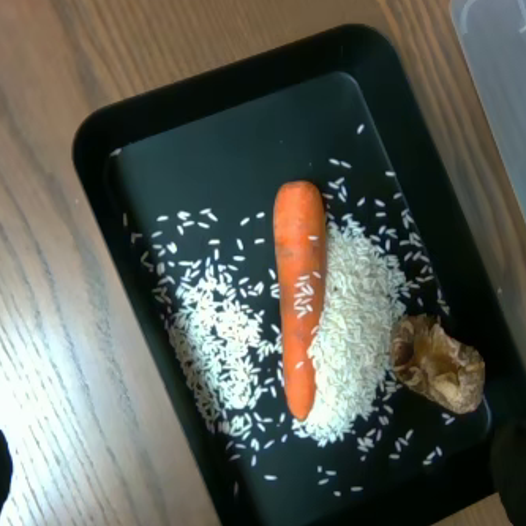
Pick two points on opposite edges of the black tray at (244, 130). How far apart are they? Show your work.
Real span ≈ 19.6 cm
Edge pixels: (157, 362), (469, 235)
Span in pixels = √((469 − 157)² + (362 − 235)²) = 337 px
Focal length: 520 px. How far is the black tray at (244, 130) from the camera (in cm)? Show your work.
Distance = focal length × real span / span in pixels = 520 × 19.6 / 337 = 30.2 cm
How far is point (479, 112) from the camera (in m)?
0.336
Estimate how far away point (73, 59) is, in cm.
30.4
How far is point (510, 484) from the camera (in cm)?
9.1
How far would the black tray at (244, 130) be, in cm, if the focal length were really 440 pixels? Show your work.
Distance = focal length × real span / span in pixels = 440 × 19.6 / 337 = 25.6 cm
